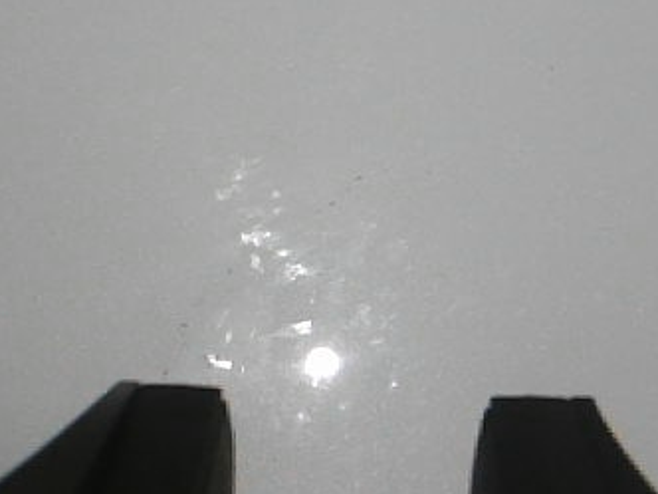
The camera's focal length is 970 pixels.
> Say the depth of pixel (199, 159). Report lengths in cm. Number only.
42.0
> What's the camera depth reading for pixel (345, 92) in cm? Number only.
44.4
> is pixel (213, 50) closer than 24 cm to the camera
(yes/no)
no
> What's the z-distance of pixel (2, 30) from the camera in cm? Number only.
47.3
> Looking at this photo, what's the depth of pixel (480, 147) in cm? Number only.
42.3
